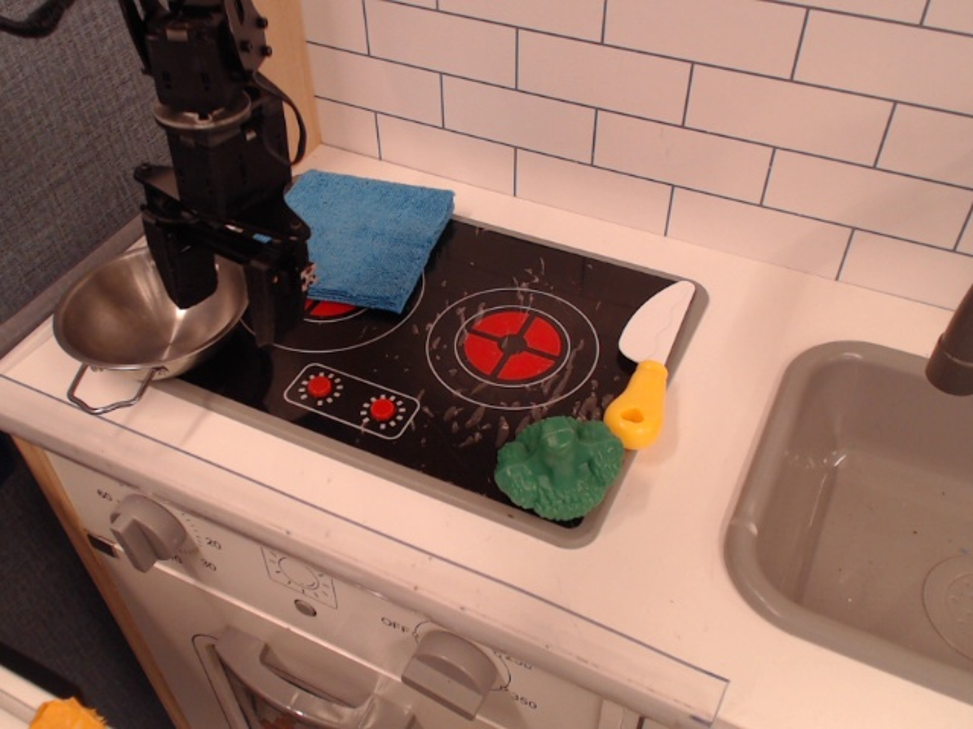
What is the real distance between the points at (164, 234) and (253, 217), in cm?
5.7
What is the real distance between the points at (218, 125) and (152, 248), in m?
0.092
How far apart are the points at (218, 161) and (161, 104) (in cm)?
3.1
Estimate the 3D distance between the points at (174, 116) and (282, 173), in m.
0.061
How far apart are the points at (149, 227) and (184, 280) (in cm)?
3.3
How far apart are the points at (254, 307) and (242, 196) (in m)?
0.050
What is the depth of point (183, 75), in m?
0.368
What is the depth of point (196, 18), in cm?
36.7
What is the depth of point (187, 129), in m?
0.373
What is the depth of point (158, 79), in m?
0.370
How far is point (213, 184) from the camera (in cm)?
39.3
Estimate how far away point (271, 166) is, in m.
0.416
